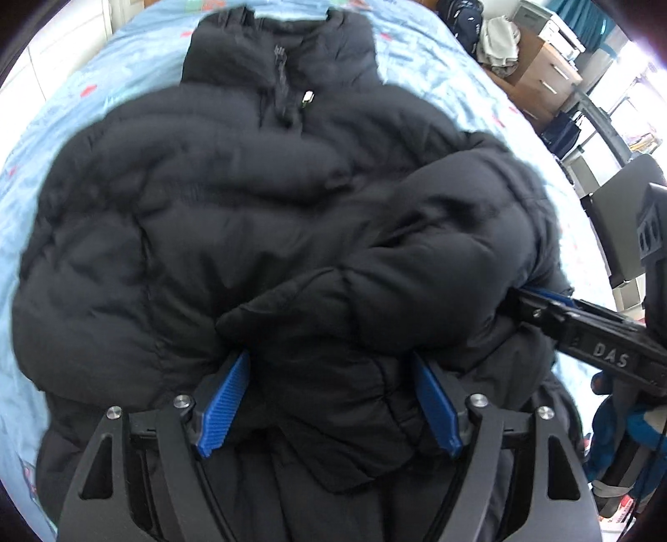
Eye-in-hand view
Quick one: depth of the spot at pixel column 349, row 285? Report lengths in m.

0.097 m.

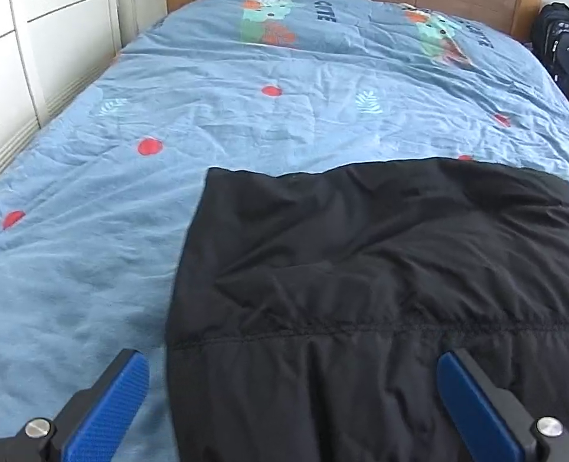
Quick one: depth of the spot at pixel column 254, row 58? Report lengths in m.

0.879 m.

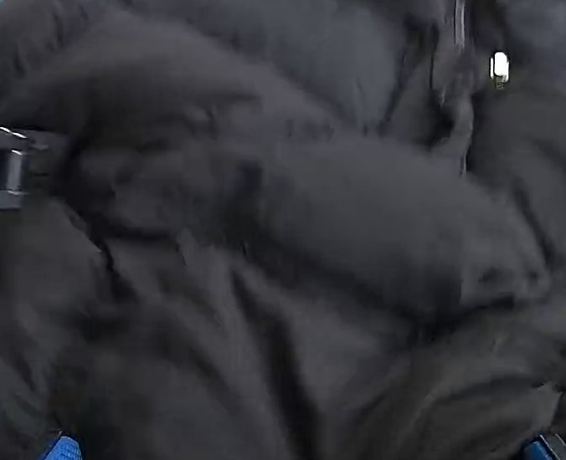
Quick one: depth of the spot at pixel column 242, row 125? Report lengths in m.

0.149 m.

